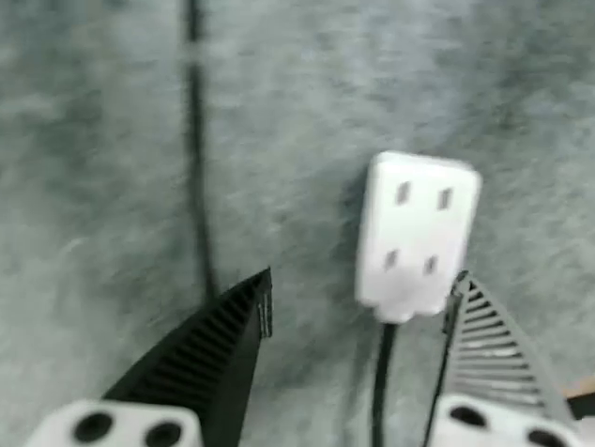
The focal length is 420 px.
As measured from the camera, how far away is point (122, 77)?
0.458 ft

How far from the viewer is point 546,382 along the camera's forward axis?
8.1 centimetres

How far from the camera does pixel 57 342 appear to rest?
0.602 ft

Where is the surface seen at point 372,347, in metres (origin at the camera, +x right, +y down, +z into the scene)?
(0.029, 0.048, 0.165)

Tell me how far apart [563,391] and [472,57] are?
12.7 centimetres

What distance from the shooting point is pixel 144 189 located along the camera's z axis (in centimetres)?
15.3

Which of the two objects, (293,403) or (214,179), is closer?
(214,179)

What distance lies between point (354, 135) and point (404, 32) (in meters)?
0.033

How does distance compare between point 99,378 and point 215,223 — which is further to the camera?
point 99,378

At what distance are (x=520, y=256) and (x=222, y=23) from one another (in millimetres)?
123

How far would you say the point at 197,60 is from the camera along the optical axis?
0.443 ft

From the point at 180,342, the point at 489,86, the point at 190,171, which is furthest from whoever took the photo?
the point at 190,171

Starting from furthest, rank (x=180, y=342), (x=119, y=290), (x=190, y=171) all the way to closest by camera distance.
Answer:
(x=119, y=290)
(x=190, y=171)
(x=180, y=342)

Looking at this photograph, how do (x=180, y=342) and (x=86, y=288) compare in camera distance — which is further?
(x=86, y=288)

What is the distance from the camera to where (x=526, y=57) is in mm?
123

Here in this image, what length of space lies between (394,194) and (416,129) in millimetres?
25

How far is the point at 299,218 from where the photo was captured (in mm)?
150

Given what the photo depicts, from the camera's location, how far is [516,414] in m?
0.072

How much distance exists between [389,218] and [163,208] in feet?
0.267

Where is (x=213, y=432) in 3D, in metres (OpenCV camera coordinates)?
(-0.016, 0.039, 0.080)

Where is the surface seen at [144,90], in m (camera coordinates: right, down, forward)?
(-0.050, -0.044, 0.140)

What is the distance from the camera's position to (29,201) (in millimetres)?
161

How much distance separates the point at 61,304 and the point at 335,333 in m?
0.113
